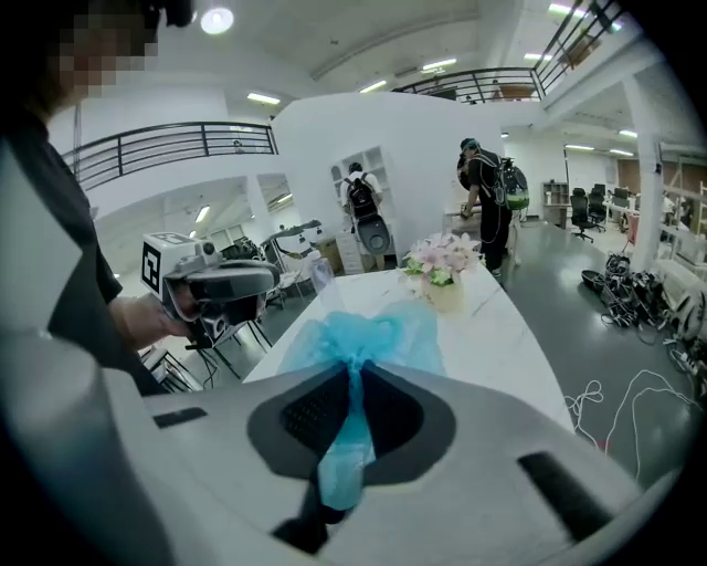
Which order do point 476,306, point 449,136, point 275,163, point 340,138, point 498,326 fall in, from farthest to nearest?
point 275,163, point 340,138, point 449,136, point 476,306, point 498,326

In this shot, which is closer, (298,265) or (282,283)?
(282,283)

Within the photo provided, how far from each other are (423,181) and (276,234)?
232.1cm

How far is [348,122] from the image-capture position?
6.919ft

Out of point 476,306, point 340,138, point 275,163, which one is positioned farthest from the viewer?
point 275,163

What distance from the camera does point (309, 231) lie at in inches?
111.13

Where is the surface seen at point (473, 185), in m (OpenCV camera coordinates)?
(1.092, -0.851, 1.241)

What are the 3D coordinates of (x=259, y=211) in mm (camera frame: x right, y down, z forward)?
(-1834, -1242, 2798)

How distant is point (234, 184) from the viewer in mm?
2662

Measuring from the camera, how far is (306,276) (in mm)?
2575

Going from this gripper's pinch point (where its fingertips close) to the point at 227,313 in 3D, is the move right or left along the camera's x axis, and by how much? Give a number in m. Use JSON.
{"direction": "left", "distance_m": 0.175}

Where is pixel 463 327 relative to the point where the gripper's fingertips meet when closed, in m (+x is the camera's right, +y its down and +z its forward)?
(0.262, 0.067, 0.239)

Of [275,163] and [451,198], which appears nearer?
[451,198]

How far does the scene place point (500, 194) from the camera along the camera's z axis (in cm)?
110.6

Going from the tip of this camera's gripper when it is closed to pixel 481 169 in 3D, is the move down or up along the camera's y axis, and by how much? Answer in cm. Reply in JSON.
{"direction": "up", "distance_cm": 101.0}

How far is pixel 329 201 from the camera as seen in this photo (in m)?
2.897

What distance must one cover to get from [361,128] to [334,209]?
1.442m

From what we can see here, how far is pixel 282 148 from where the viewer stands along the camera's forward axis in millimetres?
2812

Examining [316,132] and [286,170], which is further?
[286,170]

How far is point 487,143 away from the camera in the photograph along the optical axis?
151.7 cm

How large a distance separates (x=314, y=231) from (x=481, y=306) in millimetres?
2907

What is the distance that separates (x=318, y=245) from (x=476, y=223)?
2398 mm

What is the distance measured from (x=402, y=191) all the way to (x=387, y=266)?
1225 mm

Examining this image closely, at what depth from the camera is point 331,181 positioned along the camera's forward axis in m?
2.641

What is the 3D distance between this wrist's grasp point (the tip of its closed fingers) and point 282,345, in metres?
0.467

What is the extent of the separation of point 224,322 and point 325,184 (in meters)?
3.141

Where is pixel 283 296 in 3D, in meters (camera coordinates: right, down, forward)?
(-1.254, 0.345, 2.752)
